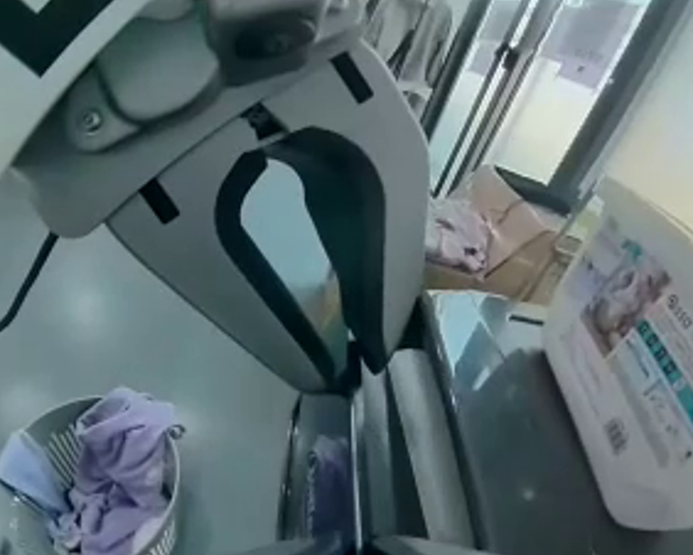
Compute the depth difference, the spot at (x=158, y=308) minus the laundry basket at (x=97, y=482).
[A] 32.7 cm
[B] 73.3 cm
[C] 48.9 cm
B

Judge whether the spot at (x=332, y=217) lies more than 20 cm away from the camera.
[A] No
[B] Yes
A

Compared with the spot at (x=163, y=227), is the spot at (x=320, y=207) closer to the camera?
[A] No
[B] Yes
A

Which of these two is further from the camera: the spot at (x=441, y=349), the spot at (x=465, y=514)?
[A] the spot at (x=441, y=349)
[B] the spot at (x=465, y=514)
A

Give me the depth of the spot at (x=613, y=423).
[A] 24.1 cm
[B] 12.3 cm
B

